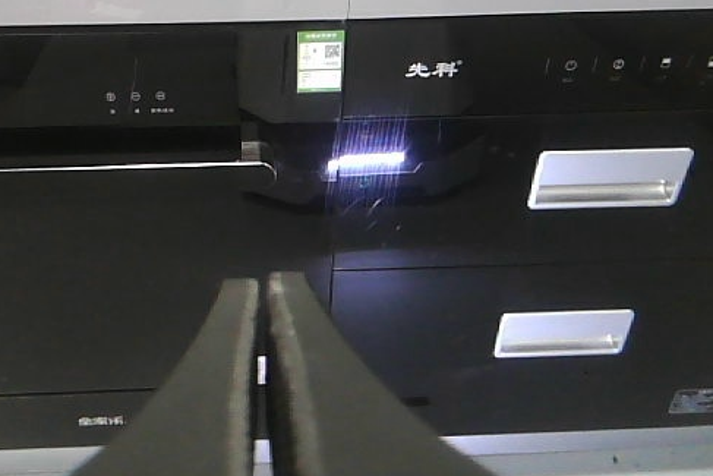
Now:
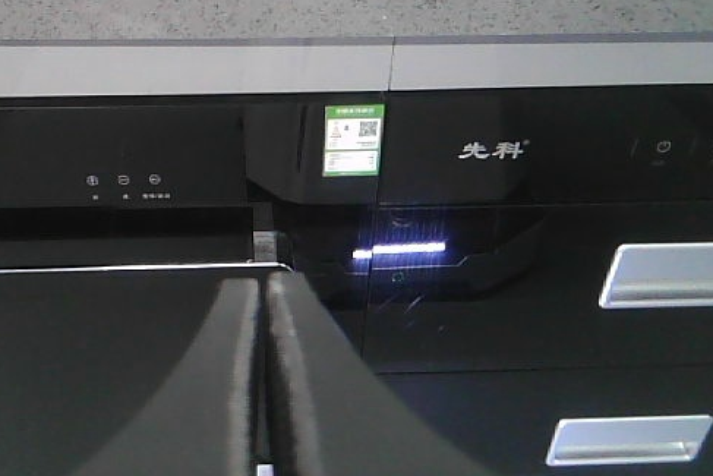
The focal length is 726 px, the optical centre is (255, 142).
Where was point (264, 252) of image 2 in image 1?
[250, 155]
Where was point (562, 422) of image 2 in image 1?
[505, 316]
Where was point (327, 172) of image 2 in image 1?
[300, 88]
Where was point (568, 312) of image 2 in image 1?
[503, 213]
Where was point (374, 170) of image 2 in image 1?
[337, 87]
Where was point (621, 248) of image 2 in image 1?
[542, 155]
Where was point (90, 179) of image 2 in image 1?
[108, 95]
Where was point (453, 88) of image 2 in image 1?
[398, 16]
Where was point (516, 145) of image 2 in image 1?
[451, 65]
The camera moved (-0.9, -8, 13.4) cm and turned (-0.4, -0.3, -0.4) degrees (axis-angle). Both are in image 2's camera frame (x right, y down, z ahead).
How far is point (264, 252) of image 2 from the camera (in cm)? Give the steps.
Same point in image 1: (250, 155)
Lens distortion: small
Corrected for the turn = (250, 155) rotated by (0.4, 0.3, 0.4) degrees = (254, 150)
Parallax in y = 150 − 252 = -102 px
Pixels from centre = 150 − 142 = 8 px
Depth = (focal length × move down − pixels from centre × move ahead) ÷ parallax = (726 × (-8) − 8 × 13.4) ÷ (-102) = (-5808 − 107.2) ÷ (-102) = -5915.2 ÷ (-102) = 58.0 cm
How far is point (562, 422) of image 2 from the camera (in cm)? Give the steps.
Same point in image 1: (505, 316)
Lens distortion: small
Corrected for the turn = (505, 316) rotated by (0.4, 0.3, 0.4) degrees = (508, 313)
Parallax in y = 313 − 422 = -109 px
Pixels from centre = 313 − 142 = 171 px
Depth = (focal length × move down − pixels from centre × move ahead) ÷ parallax = (726 × (-8) − 171 × 13.4) ÷ (-109) = (-5808 − 2291.4) ÷ (-109) = -8099.4 ÷ (-109) = 74.3 cm
